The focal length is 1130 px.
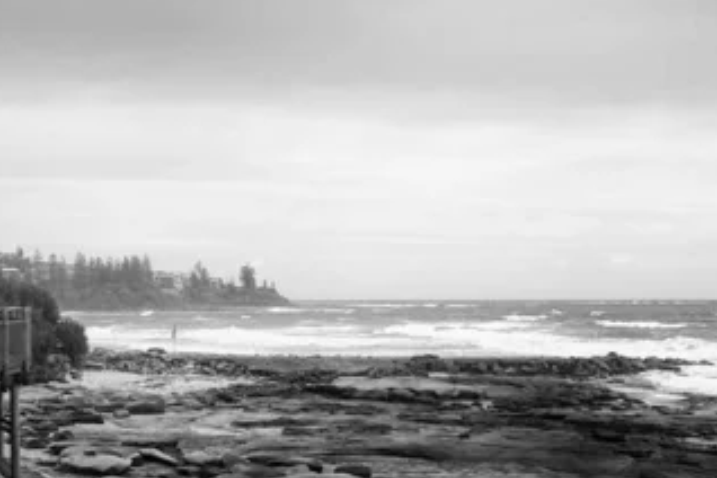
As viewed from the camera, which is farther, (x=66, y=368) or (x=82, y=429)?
(x=66, y=368)

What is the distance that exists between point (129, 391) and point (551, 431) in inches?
898

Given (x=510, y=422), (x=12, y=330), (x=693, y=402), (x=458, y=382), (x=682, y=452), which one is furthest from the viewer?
(x=458, y=382)

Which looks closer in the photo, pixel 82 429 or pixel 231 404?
pixel 82 429

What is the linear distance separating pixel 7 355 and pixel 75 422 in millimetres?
18031

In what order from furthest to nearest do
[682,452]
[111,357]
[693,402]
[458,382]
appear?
[111,357]
[458,382]
[693,402]
[682,452]

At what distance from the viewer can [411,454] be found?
33.2 m

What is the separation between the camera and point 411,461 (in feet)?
105

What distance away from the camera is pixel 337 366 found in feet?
249

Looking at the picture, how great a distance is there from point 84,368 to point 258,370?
1013 centimetres

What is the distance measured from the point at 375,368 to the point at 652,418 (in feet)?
101

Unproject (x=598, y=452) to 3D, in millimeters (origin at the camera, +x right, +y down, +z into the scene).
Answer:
(7293, 6483, 33670)

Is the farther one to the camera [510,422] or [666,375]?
[666,375]

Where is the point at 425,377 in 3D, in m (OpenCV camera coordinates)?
(3.77, 7.85, 63.51)

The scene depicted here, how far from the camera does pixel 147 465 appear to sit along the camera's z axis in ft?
93.6

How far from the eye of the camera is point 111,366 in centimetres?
7034

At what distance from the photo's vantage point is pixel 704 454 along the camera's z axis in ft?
107

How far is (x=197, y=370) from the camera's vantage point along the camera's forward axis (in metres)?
70.5

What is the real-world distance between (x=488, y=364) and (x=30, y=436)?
43.3 metres

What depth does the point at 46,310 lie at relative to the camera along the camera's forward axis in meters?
69.9

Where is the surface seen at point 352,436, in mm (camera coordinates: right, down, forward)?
(-178, 6495, 37061)

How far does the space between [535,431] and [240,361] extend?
41.6 meters

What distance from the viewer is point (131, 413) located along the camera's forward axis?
142 feet
